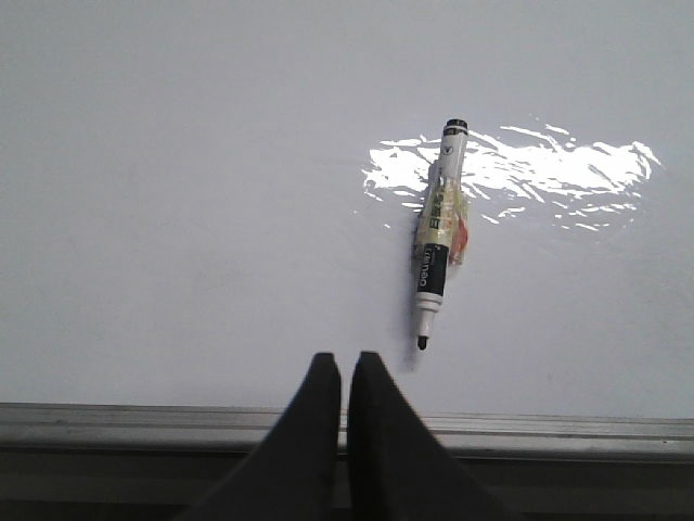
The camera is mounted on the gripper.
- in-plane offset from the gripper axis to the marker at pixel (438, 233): Right: 5cm, down: 3cm.
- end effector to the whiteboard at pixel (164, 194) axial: 22cm.
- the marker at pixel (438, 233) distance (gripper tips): 19cm.
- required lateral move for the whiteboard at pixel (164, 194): Left.
